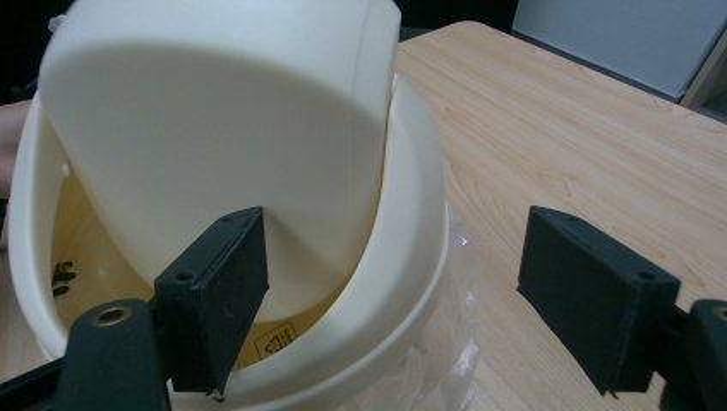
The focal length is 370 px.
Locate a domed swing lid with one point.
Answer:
(223, 129)

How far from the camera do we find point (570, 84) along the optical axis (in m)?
0.408

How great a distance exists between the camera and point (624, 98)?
383 millimetres

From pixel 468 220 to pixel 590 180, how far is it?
113 mm

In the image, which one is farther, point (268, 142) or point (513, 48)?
point (513, 48)

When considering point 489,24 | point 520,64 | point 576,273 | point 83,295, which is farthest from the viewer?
point 489,24

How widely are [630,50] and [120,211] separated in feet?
5.332

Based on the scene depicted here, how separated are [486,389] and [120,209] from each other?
7.82 inches

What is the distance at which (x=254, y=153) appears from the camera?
93 millimetres

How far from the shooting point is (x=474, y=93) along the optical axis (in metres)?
0.411

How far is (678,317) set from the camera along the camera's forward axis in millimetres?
65

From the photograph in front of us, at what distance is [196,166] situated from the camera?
0.325 ft

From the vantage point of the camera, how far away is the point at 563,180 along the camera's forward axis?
31.0cm

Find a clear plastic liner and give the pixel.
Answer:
(446,360)

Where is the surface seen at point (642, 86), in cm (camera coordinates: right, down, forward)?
(98.7, -42.0, 130.6)

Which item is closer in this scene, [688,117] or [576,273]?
[576,273]

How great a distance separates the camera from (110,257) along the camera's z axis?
0.130 m

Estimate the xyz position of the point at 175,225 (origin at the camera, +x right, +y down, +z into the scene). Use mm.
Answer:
(-58, 6, 116)

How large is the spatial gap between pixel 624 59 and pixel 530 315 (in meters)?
1.469
